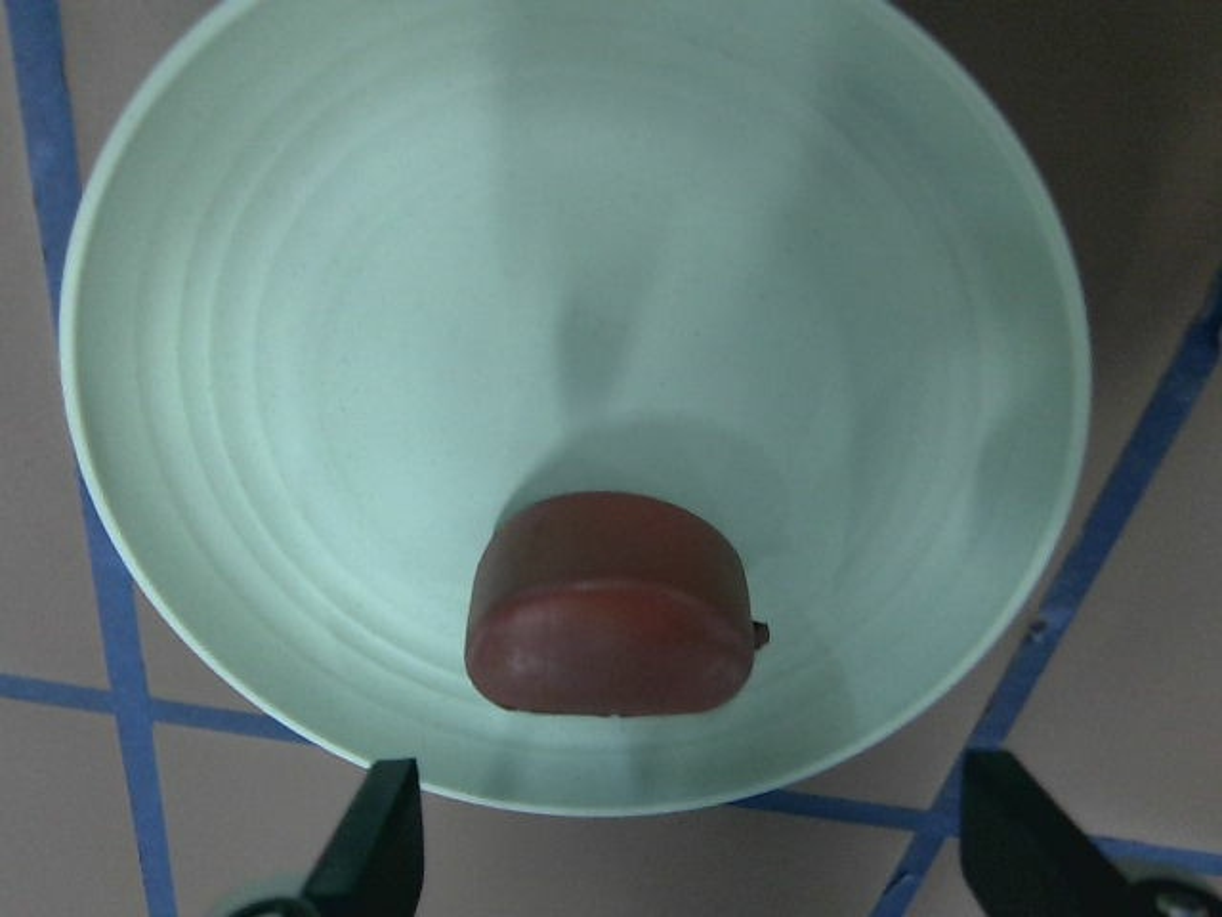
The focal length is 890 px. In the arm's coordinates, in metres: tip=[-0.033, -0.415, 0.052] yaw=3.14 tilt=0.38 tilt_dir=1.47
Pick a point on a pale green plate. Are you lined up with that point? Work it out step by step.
Pale green plate: at (422, 268)
Spot straight below the gripper: (681, 678)
Error right in the picture ≈ -0.051 m
Error up in the picture ≈ 0.078 m
Picture right, in the arm's axes = (cos(yaw), sin(yaw)) = (cos(3.14), sin(3.14)) = (-1.000, 0.002)
Picture up, in the arm's axes = (-sin(yaw), cos(yaw)) = (-0.002, -1.000)
Move = error right × picture right + error up × picture up = -0.051 × (-1.000, 0.002) + 0.078 × (-0.002, -1.000) = (0.051, -0.078) m
New position = tip + move = (-0.033, -0.415) + (0.051, -0.078) = (0.018, -0.493) m
Distance to move = √(0.051² + (-0.078)²) = 0.093 m
Lined up (within 0.02 m)? 0.093 ≥ 0.02, so no
